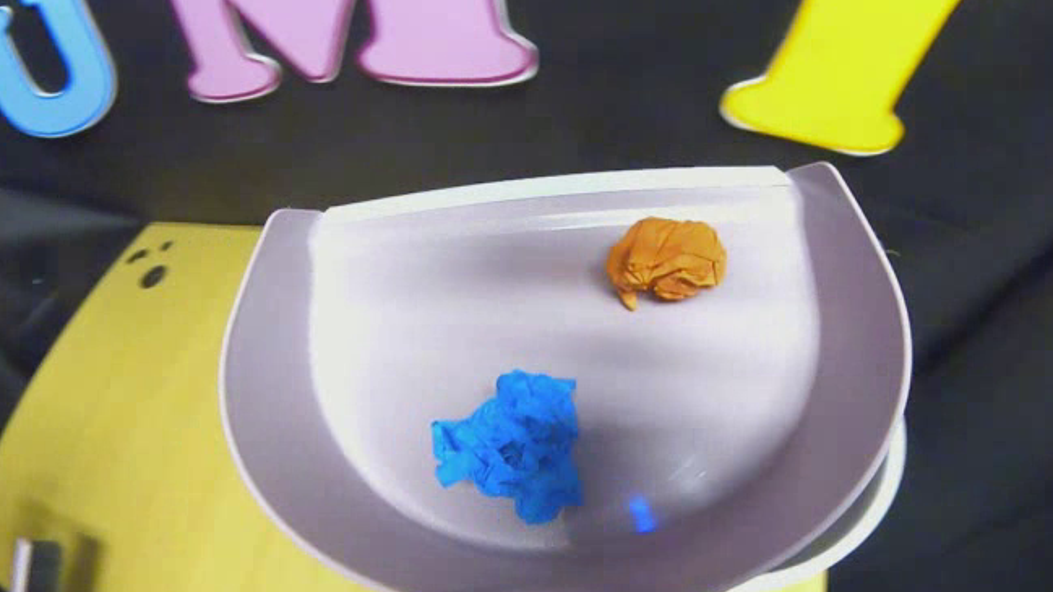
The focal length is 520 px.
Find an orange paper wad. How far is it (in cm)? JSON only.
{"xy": [666, 260], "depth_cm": 15.4}
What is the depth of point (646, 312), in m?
0.16
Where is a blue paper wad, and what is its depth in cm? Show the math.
Location: (510, 446)
Edges: (434, 452), (575, 445)
Size in the image = sqrt((575 - 434)^2 + (452 - 445)^2) = 141 px
True size: about 4.4 cm
Distance = focal length * true size / size in the image = 520 * 4.4 / 141 = 16.2 cm
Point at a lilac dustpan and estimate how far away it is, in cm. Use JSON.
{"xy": [747, 403], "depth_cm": 14.9}
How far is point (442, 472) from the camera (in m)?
0.15
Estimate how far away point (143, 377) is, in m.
0.37
